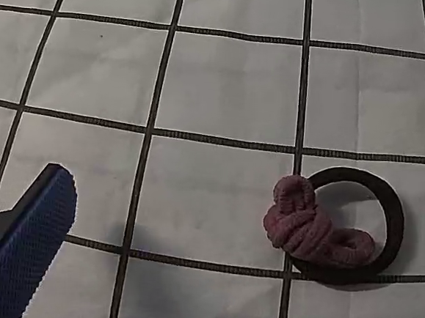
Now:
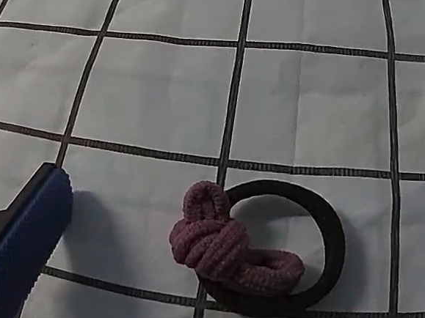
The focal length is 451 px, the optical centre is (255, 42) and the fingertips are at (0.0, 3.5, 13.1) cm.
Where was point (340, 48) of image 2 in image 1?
[391, 50]
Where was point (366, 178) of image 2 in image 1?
[416, 164]
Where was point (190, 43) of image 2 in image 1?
[259, 40]
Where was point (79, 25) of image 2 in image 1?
[148, 18]
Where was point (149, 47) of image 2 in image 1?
[221, 43]
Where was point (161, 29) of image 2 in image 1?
[230, 25]
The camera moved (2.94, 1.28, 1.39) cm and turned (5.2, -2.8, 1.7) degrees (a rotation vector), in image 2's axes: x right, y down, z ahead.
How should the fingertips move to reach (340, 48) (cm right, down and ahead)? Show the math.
Match in image 1: (391, 50)
Lens distortion: small
With the camera's turn undone = (391, 50) rotated by (-5.2, 2.8, -1.7) degrees = (417, 87)
Parallax in x = 417 - 340 = 77 px
Pixels from centre = 417 - 255 = 162 px
Depth = (focal length * move right - pixels from centre * move ahead) / parallax = (451 * 2.94 - 162 * 1.39) / 77 = (1325.94 - 225.18) / 77 = 1100.76 / 77 = 14.3 cm
Right of the camera = (x - centre x) * depth / focal length = (340 - 255) * 14.3 / 451 = 2.7 cm
Down from the camera = (y - centre y) * depth / focal length = (48 - 42) * 14.3 / 451 = 0.2 cm
Offset = (right, down, depth) - fingertips = (2.7, 0.2, 14.3) - (0.0, 3.5, 13.1) = (2.7, -3.3, 1.2) cm
Between the fingers? no
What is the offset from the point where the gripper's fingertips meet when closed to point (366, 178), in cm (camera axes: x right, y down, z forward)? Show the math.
Match in image 1: (416, 164)
Lens distortion: too large to triangulate
Depth by eye ≈ 11.2 cm
Right of the camera ≈ 2.9 cm
Down from the camera ≈ 3.6 cm
Offset = (right, down, depth) - fingertips = (2.9, 3.6, 11.2) - (0.0, 3.5, 13.1) = (2.9, 0.1, -1.9) cm
Between the fingers? maybe
